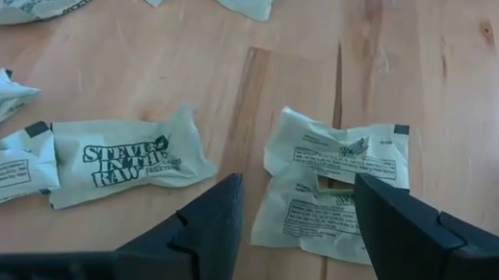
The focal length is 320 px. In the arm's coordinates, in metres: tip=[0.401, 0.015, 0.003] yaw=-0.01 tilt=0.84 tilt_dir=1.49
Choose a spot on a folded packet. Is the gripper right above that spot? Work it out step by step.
Folded packet: pixel (331, 219)
Going straight down, the gripper lands at: (306, 190)
Gap right in the image ≈ 0.009 m
Gap up in the image ≈ -0.008 m
Image right, in the arm's axes = (cos(yaw), sin(yaw)) = (cos(-0.01), sin(-0.01)) = (1.000, -0.010)
Image up, in the arm's axes = (-sin(yaw), cos(yaw)) = (0.010, 1.000)
Move = gap right × image right + gap up × image up = 0.009 × (1.000, -0.010) + (-0.008) × (0.010, 1.000) = (0.009, -0.008) m
New position = tip + move = (0.401, 0.015) + (0.009, -0.008) = (0.410, 0.007) m
Distance to move = √(0.009² + (-0.008)²) = 0.012 m
Lined up (within 0.02 m)? 0.012 < 0.02, so yes
